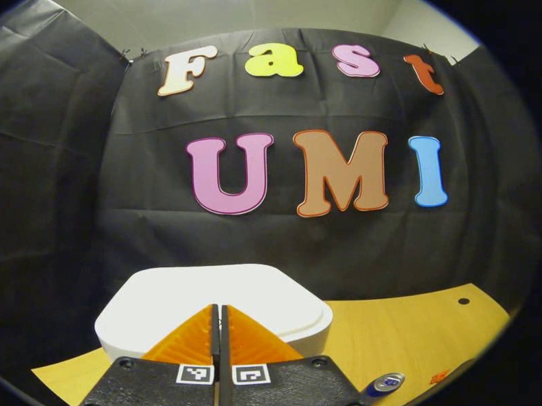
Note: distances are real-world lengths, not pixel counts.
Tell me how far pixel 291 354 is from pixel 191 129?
76.7 cm

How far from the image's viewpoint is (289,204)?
2.175 feet

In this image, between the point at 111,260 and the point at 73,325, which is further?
the point at 111,260

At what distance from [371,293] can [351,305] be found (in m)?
0.145

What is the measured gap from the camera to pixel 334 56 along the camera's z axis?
655 millimetres

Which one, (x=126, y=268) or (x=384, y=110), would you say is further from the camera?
(x=126, y=268)

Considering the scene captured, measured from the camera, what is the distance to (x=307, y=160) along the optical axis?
642 mm

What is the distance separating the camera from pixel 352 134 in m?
0.638

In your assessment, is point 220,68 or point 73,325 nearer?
point 73,325

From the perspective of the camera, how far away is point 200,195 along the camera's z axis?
68.4 centimetres

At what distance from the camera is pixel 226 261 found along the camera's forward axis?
693mm

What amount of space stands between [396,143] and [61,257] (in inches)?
47.19

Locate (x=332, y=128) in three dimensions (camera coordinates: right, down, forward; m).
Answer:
(0.211, -0.269, 0.645)

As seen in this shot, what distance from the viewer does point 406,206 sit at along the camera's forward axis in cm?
64.3

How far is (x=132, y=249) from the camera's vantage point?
0.714m

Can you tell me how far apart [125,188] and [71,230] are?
0.947 ft

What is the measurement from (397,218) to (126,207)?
99.3 cm

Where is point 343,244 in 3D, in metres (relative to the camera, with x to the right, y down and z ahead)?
(0.243, 0.149, 0.672)

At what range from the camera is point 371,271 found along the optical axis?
67.3 centimetres

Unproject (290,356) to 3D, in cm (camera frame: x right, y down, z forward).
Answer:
(1.6, 8.6, 8.3)
